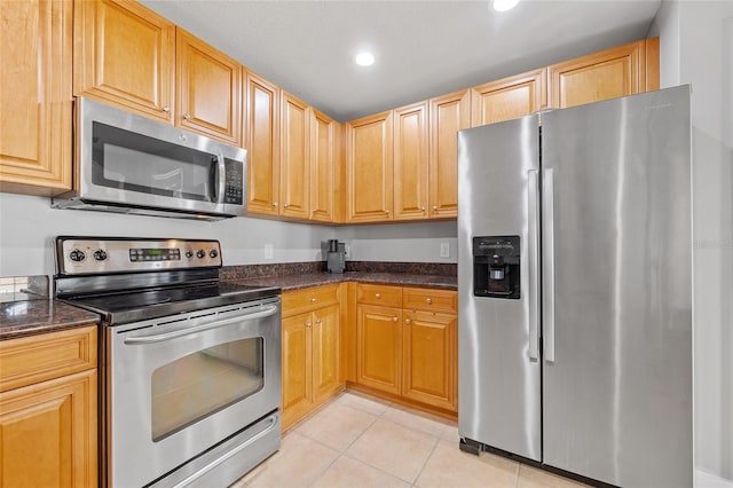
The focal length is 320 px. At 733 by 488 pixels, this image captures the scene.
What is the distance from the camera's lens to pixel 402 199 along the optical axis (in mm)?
2617

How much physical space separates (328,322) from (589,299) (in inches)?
62.6

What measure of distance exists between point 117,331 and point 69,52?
1183mm

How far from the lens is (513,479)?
1617mm

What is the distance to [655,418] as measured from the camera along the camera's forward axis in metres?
1.38

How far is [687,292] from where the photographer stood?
133 cm

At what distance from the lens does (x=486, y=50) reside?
205 cm

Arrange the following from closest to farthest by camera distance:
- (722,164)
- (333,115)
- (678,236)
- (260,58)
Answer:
1. (678,236)
2. (722,164)
3. (260,58)
4. (333,115)

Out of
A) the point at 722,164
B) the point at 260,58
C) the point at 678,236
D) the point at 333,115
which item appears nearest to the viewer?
the point at 678,236

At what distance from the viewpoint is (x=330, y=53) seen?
2.08m

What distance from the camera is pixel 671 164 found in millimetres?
1354

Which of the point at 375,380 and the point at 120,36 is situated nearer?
the point at 120,36

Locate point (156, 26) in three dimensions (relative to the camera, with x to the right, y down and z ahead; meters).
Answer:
(-1.07, -1.10, 1.62)

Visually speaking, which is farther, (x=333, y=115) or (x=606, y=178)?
(x=333, y=115)

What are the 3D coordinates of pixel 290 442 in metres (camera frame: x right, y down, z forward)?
(-0.45, 1.18, 1.90)

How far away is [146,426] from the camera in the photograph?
48.5 inches

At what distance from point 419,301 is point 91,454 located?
1.75 m

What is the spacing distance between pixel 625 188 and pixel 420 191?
1.33m

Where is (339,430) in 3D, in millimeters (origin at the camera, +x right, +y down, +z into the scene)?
(-171, 1185, 2035)

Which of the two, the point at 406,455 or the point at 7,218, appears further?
the point at 406,455

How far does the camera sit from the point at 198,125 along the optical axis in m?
1.80

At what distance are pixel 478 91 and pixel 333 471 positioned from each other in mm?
2560

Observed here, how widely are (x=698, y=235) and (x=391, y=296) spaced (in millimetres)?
1714
